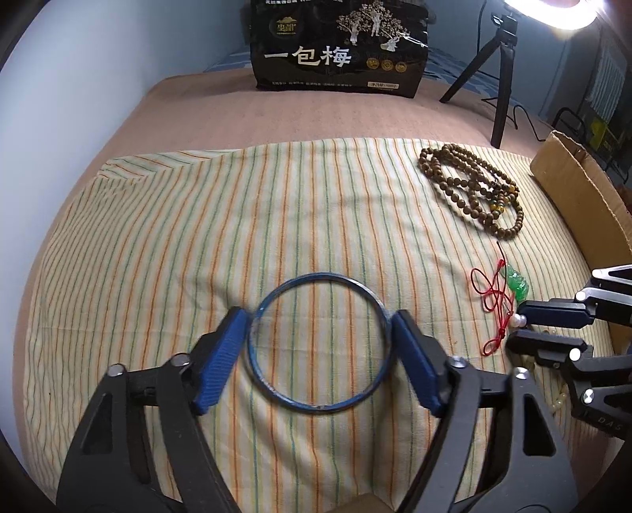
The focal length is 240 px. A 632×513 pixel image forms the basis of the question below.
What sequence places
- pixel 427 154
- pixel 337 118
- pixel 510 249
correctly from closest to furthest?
pixel 510 249 < pixel 427 154 < pixel 337 118

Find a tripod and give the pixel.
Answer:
(502, 79)

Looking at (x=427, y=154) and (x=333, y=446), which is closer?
(x=333, y=446)

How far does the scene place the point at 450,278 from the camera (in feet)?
0.422

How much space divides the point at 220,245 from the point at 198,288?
0.094 feet

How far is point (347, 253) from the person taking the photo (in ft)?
0.447

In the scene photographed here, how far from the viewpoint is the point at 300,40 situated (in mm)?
224

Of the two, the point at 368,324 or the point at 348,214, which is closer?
the point at 368,324

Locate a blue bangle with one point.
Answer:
[319, 342]

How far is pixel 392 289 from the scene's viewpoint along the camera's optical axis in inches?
4.91

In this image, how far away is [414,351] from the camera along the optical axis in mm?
83

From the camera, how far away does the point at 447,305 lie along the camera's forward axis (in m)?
0.120

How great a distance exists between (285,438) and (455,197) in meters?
0.183

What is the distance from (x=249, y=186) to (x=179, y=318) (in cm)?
10.0

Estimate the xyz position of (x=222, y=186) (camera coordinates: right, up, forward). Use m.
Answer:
(-0.068, 0.046, 0.165)

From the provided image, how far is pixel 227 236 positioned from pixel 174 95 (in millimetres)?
335

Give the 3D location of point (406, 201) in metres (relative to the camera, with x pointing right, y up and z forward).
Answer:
(0.063, 0.033, 0.160)

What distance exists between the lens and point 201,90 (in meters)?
0.289

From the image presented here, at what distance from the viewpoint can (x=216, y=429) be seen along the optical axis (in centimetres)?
8.3

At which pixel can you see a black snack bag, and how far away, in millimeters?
[340, 47], 235 millimeters

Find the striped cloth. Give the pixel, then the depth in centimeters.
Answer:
(198, 237), 13.8 centimeters
